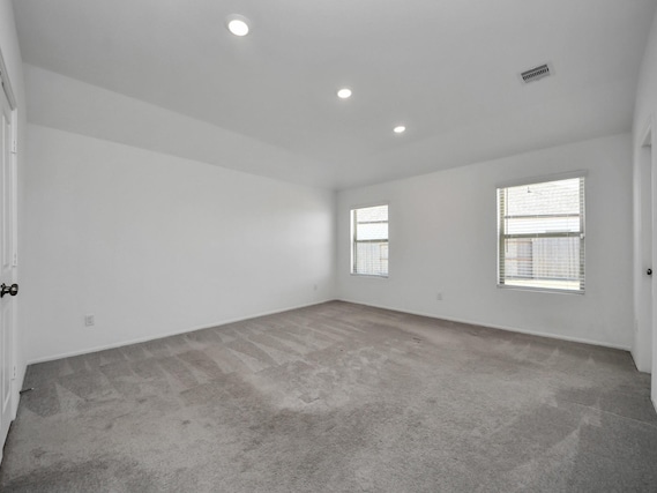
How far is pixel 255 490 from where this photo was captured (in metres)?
1.44

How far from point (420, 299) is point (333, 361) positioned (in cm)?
270

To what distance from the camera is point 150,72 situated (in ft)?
8.10

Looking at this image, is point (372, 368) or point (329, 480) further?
point (372, 368)

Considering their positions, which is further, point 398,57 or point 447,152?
point 447,152

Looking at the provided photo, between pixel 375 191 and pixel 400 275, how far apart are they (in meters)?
1.78

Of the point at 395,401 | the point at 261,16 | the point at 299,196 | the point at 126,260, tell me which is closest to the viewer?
the point at 261,16

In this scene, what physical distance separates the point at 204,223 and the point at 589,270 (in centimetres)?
522

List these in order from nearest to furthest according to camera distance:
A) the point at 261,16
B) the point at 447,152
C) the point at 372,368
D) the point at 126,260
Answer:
the point at 261,16
the point at 372,368
the point at 126,260
the point at 447,152

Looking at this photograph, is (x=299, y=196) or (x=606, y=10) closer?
(x=606, y=10)

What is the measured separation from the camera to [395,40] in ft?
7.18

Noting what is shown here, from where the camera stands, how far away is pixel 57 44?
2.13 meters

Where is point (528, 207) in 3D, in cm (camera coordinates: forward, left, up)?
(419, -282, 56)

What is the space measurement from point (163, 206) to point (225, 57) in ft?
7.75

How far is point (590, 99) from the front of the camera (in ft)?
9.98

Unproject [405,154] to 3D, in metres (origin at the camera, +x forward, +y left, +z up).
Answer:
(4.60, -1.21, 1.46)

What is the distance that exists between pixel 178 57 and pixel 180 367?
9.41 ft

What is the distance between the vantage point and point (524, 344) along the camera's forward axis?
144 inches

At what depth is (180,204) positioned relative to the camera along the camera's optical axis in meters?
4.06

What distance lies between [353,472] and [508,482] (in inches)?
31.3

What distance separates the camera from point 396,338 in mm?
3856

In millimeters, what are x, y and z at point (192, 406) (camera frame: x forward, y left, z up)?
(2177, 1061, -1245)

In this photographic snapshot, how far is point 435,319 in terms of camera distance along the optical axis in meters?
4.91
